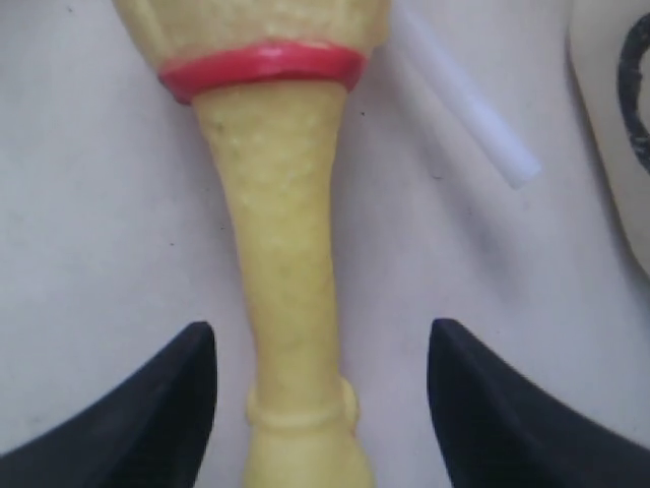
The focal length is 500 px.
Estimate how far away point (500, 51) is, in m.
0.200
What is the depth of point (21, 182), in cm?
16.0
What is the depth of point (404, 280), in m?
0.184
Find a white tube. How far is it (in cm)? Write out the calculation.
Position in the image: (413, 38)
Opposite edges: (445, 104), (472, 82)
Size in the image = sqrt((472 - 445)**2 + (104 - 82)**2) = 35 px
True size ~ 1.3 cm
Distance from the camera = focal length * true size / size in the image = 500 * 1.3 / 35 = 18.6 cm
